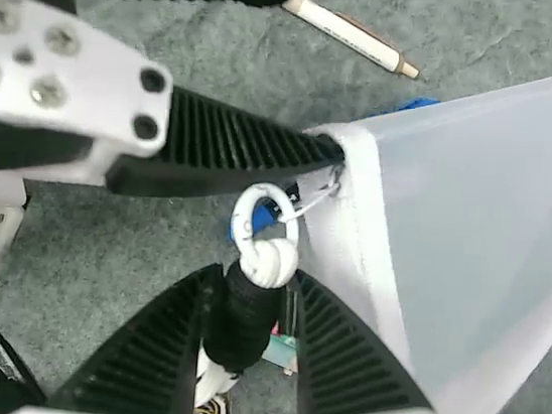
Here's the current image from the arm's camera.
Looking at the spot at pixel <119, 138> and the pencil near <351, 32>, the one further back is the pencil near <351, 32>.
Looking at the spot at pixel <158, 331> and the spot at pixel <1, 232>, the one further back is the spot at pixel <1, 232>.
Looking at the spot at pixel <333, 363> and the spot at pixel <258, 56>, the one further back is the spot at pixel <258, 56>.
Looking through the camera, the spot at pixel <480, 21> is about 27.4cm away.
